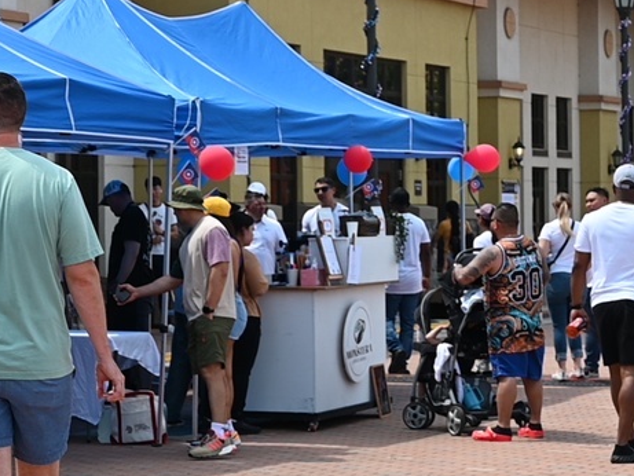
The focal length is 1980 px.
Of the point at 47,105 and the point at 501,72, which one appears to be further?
the point at 501,72

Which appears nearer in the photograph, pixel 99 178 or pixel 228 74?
pixel 228 74

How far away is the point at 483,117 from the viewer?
3871 cm

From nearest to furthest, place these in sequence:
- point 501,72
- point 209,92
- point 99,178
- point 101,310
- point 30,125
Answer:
point 101,310 → point 30,125 → point 209,92 → point 99,178 → point 501,72

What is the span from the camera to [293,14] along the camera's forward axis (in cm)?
2953

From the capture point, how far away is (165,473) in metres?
12.6

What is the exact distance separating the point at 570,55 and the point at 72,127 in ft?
103

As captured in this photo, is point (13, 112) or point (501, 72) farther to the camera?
point (501, 72)

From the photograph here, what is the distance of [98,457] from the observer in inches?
535

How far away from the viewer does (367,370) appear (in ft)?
52.0

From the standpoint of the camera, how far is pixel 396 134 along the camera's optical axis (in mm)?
18114

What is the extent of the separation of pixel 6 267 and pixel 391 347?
44.8ft

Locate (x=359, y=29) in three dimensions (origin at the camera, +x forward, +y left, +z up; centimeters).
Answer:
(3166, -68, 334)

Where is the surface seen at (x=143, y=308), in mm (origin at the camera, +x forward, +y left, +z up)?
(15797, 1385, -566)

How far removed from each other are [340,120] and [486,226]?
2.47 m

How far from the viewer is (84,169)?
2691 cm

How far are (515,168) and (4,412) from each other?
109ft

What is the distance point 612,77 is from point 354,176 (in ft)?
85.1

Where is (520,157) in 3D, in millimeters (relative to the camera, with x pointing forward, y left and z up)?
(39149, -4028, 1592)

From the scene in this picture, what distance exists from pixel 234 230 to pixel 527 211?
86.7 ft

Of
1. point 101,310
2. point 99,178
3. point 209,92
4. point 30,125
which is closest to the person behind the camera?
point 101,310

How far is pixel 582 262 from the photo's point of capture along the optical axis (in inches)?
521

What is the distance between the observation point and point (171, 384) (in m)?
15.0
